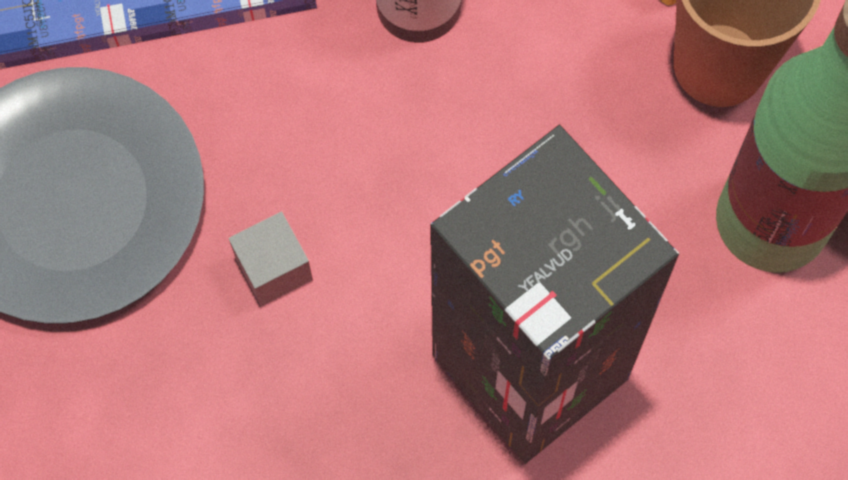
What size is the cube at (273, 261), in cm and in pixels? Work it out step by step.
Actual size ≈ 3.9 cm
Edge pixels: (255, 225), (288, 291)
Size in the image = √((288 − 255)² + (291 − 225)²) = 74 px
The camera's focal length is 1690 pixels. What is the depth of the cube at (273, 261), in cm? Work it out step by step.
Depth = focal length × actual size / size in the image = 1690 × 3.9 / 74 = 89.1 cm
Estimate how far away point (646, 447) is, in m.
0.845
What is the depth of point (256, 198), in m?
0.892
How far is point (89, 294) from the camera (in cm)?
86.2
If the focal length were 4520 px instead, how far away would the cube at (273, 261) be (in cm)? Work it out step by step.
Depth = focal length × actual size / size in the image = 4520 × 3.9 / 74 = 238.2 cm
